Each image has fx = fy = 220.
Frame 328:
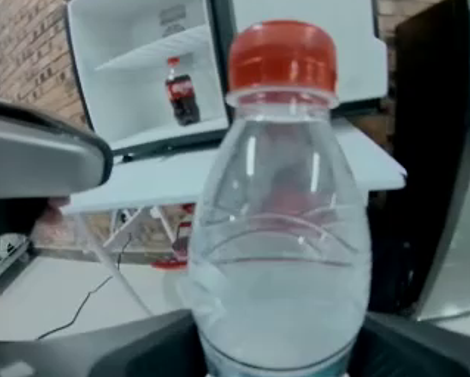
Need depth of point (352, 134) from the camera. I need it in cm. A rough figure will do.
41 cm
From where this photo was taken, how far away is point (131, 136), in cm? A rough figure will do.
64 cm
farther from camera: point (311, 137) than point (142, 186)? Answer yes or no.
no
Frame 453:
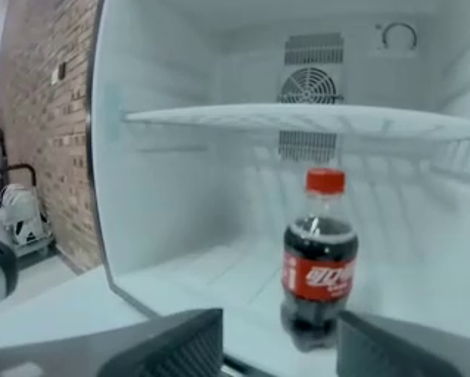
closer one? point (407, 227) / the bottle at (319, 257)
the bottle at (319, 257)
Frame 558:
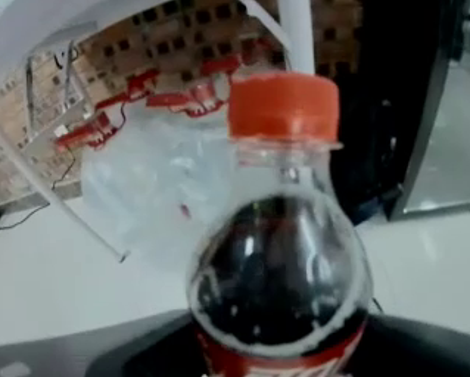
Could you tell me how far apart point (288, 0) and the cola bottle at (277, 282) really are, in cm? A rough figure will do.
34 cm
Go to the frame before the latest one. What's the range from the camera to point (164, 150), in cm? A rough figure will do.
33 cm
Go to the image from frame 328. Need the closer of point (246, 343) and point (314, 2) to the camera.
point (246, 343)
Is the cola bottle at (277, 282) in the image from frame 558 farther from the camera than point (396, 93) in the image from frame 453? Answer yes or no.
no
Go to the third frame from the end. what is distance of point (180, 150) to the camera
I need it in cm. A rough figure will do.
55 cm
